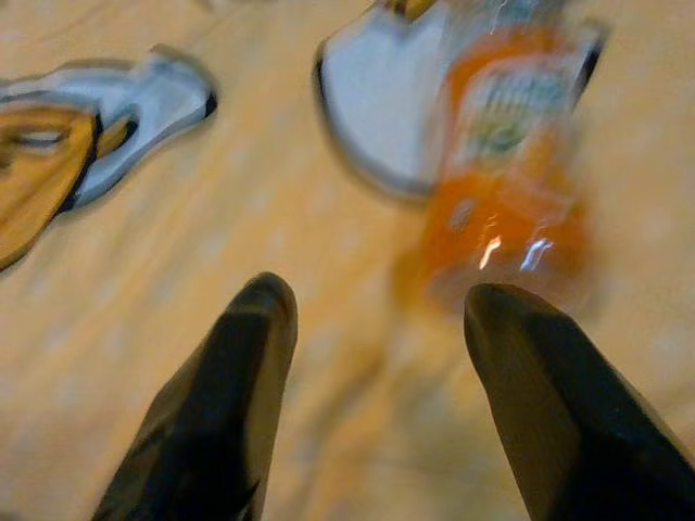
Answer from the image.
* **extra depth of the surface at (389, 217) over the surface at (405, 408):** 28mm
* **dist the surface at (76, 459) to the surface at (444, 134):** 177mm
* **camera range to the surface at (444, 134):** 168mm
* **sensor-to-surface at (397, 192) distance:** 175mm
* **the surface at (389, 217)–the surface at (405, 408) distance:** 71mm
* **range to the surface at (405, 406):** 145mm
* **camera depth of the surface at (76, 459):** 154mm
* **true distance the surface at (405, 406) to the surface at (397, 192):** 81mm
